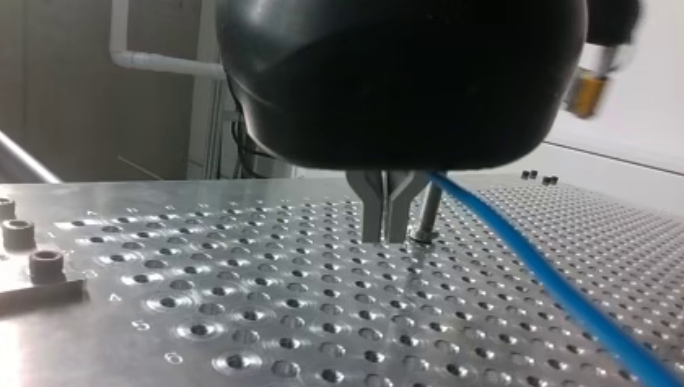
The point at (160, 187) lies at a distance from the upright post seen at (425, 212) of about one hundred fifty-nine millimetres.
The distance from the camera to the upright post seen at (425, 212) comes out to two hundred ninety-two millimetres.
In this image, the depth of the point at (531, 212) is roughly four hundred fifty millimetres.
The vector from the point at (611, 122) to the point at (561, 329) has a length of one thousand fifty millimetres.
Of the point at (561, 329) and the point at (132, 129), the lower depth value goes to the point at (561, 329).
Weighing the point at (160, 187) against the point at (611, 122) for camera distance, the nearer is the point at (160, 187).
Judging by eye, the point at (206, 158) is two thousand twenty millimetres from the camera.
